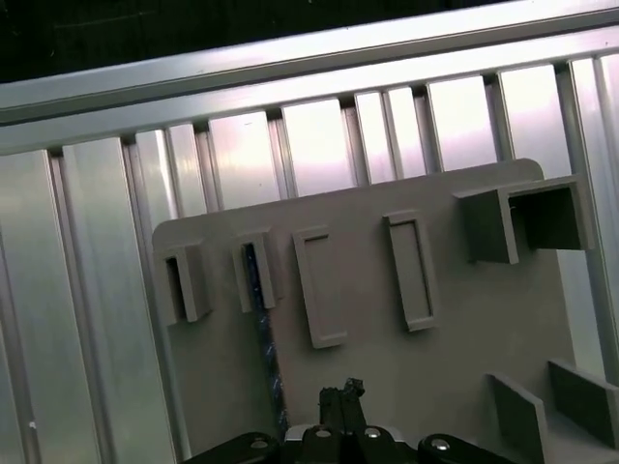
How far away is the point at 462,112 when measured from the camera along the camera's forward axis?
20.5 cm

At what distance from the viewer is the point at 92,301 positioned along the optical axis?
201 millimetres

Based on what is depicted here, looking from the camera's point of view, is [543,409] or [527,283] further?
[527,283]

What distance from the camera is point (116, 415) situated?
0.662ft

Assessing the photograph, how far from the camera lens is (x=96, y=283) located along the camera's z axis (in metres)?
0.201

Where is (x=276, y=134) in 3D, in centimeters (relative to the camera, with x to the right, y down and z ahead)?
(-1.7, -5.5, 20.5)

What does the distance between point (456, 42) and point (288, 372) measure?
198 millimetres

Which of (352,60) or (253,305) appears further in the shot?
(352,60)

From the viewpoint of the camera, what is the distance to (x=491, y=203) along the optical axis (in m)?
0.168

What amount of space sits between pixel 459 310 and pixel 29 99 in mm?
252

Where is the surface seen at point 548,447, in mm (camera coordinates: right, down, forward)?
(103, 90, 163)

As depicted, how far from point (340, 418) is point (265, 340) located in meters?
0.060

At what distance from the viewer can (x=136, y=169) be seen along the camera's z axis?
203 mm

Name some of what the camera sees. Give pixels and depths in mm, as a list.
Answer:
- grey fixture tray (465,320): 200 mm

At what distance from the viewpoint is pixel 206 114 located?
7.96 inches

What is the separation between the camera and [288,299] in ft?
0.650

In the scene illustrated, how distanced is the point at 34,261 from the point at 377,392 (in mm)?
193
